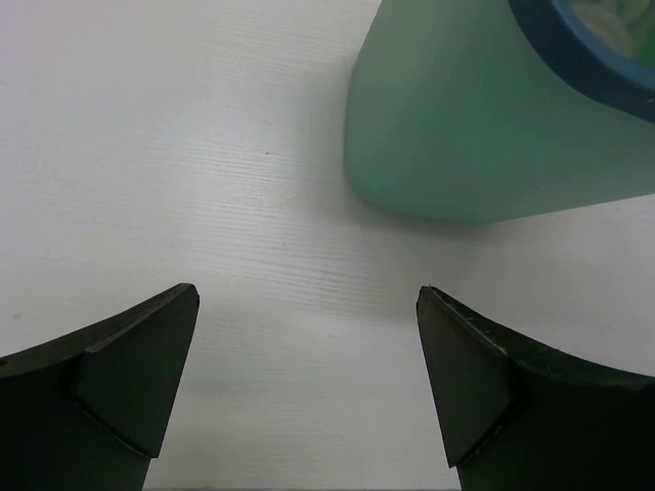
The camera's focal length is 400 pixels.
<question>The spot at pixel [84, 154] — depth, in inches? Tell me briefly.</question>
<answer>13.1 in or so.</answer>
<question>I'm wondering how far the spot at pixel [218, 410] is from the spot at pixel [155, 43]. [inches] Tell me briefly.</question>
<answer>~12.8 in</answer>
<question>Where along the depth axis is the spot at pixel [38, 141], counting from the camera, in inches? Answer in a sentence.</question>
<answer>That's 12.9 in.</answer>
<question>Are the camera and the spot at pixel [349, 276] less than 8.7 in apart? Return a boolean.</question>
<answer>False</answer>
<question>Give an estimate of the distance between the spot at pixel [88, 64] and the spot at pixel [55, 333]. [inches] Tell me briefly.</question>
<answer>Looks like 9.0 in.</answer>
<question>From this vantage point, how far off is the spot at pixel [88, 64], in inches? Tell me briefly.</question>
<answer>Somewhere near 13.5 in.</answer>
